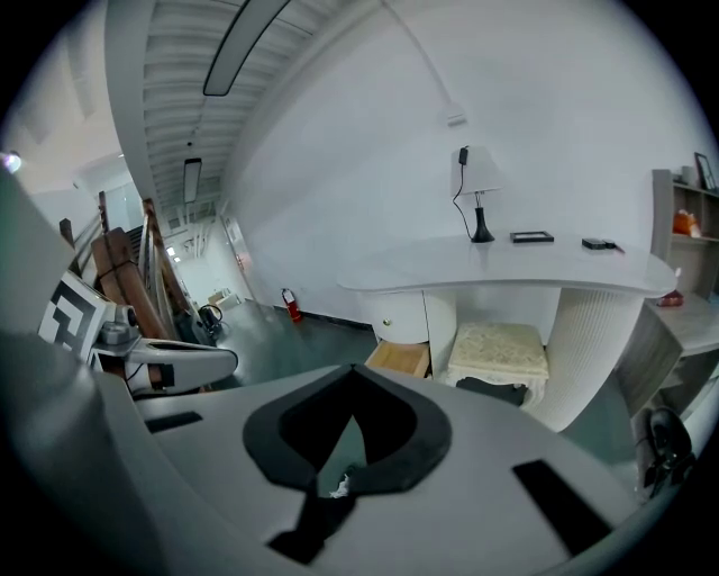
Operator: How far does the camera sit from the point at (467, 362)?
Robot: 0.51 metres
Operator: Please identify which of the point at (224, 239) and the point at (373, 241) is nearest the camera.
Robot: the point at (373, 241)
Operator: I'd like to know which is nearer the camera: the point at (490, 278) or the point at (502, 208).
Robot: the point at (490, 278)
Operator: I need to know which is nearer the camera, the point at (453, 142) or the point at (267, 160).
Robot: the point at (453, 142)
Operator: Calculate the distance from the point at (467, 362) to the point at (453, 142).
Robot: 0.95 metres
